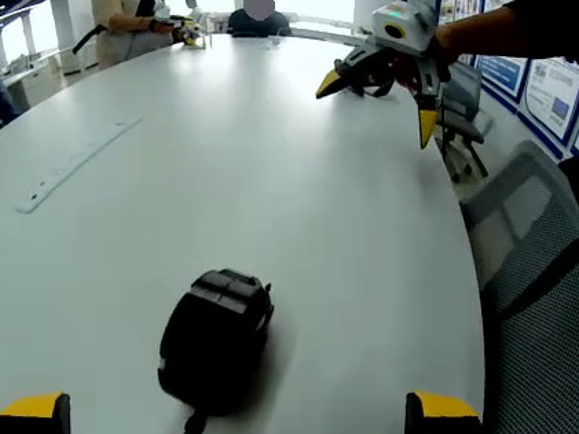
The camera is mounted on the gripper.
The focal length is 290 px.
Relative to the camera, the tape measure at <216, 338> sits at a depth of 13.5 centimeters.
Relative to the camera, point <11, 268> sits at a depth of 22.3 centimeters.
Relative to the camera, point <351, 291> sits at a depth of 26.2 centimeters.
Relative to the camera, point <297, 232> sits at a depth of 31.1 centimeters.
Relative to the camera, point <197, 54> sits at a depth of 109.4 centimeters.
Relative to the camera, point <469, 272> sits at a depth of 29.9 centimeters.
